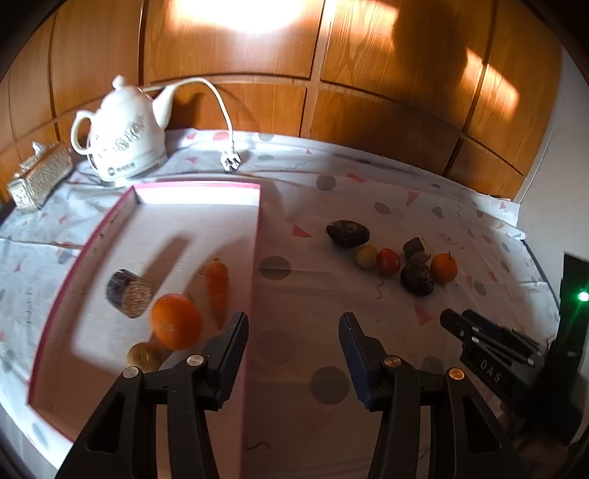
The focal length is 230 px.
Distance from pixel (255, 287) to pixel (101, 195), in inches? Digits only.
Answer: 12.5
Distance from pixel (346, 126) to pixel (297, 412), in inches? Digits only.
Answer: 19.3
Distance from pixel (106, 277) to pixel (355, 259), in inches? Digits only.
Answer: 10.7
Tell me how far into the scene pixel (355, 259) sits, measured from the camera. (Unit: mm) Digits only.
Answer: 247
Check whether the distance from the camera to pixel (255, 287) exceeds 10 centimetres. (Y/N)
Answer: Y
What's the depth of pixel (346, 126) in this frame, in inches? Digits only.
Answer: 16.3
